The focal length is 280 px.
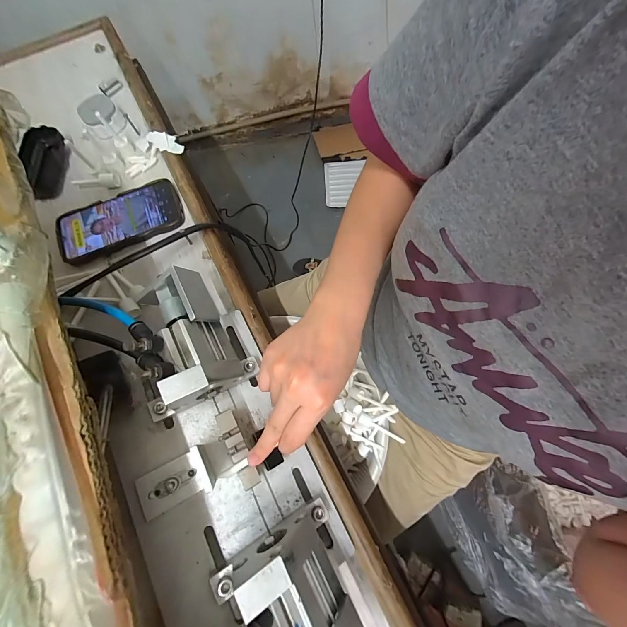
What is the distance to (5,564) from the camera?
16.7 cm

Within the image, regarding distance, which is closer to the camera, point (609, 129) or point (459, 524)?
point (609, 129)

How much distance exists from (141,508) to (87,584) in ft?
0.320

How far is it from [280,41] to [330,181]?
1.658ft

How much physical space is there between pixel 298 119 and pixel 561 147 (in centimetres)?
145.5

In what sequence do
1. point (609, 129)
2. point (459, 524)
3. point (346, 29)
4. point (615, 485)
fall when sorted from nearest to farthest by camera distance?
point (609, 129) < point (615, 485) < point (459, 524) < point (346, 29)

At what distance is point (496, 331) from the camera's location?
0.603 ft

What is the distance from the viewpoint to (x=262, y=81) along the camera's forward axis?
115.5 cm

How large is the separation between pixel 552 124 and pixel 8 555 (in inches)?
14.91

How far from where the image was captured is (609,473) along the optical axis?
16.4 centimetres

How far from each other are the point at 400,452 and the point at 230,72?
1412mm

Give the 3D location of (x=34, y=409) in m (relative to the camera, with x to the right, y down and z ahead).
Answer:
(-0.176, 0.061, 0.179)

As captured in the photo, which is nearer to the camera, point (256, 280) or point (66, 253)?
point (66, 253)

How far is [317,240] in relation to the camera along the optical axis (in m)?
1.197

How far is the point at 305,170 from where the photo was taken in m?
1.276

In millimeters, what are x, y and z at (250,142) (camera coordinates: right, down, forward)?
(-308, -834, 1383)

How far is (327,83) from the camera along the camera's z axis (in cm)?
120.0

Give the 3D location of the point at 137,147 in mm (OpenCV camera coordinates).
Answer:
(-271, -256, 437)

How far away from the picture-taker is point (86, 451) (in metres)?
0.185

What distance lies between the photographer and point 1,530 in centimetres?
17.3

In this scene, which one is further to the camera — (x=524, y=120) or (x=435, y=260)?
(x=435, y=260)

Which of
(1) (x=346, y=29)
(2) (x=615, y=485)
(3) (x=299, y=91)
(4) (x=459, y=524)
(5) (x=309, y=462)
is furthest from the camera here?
(3) (x=299, y=91)

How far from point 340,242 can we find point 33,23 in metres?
1.447
